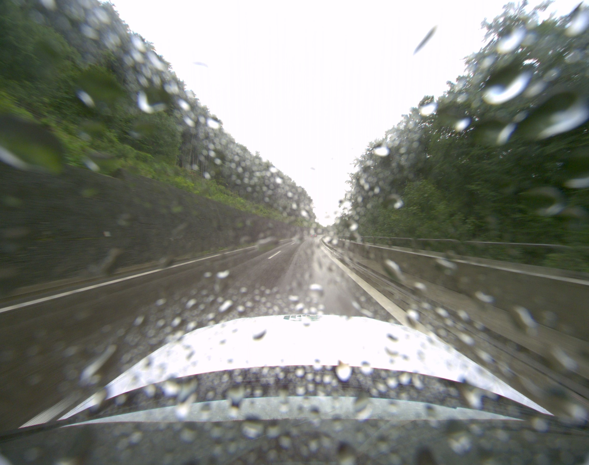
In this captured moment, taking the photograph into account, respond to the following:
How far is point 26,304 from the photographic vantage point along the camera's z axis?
493 cm

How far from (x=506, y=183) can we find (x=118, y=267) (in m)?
22.2

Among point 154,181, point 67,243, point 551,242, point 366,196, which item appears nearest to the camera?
point 67,243

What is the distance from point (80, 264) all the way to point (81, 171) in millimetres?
4075

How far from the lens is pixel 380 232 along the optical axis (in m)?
22.7

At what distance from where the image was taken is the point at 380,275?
7.44 m

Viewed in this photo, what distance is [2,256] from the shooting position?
5.85 m

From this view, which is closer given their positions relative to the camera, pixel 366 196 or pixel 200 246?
pixel 200 246

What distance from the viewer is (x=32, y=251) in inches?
257

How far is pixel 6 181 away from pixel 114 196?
12.5 ft

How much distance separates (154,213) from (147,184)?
78.6 inches

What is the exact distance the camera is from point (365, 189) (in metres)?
46.7

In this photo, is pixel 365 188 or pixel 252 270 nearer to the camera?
pixel 252 270

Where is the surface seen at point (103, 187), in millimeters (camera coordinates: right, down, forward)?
(-8811, -1963, 9940)

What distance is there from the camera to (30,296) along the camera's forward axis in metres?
5.48

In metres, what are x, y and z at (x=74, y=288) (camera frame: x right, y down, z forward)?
(-6.59, 1.65, 6.48)

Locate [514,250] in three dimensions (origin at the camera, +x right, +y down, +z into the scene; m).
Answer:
(13.60, 1.22, 13.89)

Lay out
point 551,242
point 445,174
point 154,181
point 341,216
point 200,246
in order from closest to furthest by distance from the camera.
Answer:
point 551,242, point 154,181, point 200,246, point 445,174, point 341,216

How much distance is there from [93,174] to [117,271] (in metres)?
4.64

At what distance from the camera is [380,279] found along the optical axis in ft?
23.1

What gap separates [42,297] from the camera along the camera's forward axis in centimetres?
543

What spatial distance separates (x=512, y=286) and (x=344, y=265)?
6.93m

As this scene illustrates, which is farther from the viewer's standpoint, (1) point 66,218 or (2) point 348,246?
(2) point 348,246
